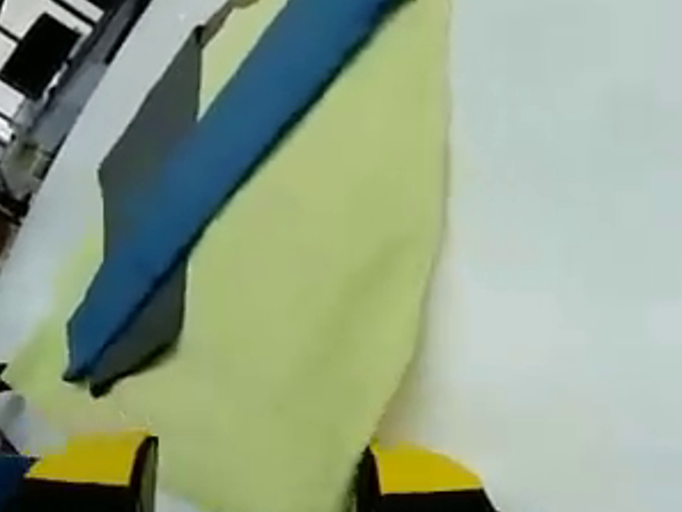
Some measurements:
<question>Which one's further back, point (313,196) or point (51,92)?</question>
<answer>point (51,92)</answer>
<question>Which one's further back, point (416,301) or point (301,212)?</question>
<answer>point (301,212)</answer>
<question>Which one's further back, point (460,481) or point (86,219)?</question>
<answer>point (86,219)</answer>
